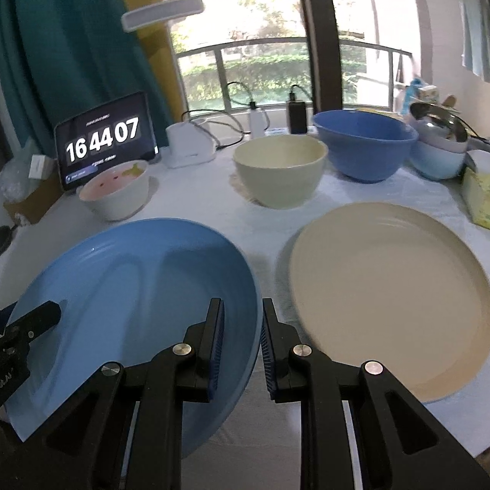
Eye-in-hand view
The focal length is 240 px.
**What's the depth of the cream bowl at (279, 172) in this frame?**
Estimated at 23.1 centimeters.

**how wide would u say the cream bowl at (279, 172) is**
It measures about 10.1 centimeters.

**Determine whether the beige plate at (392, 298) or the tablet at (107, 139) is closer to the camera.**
The beige plate, I think.

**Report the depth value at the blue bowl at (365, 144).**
I'd say 23.6 centimeters.

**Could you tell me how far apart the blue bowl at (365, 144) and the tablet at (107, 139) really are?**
About 49.2 centimeters, straight-line.

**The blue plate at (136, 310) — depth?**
Looks like 16.2 centimeters.

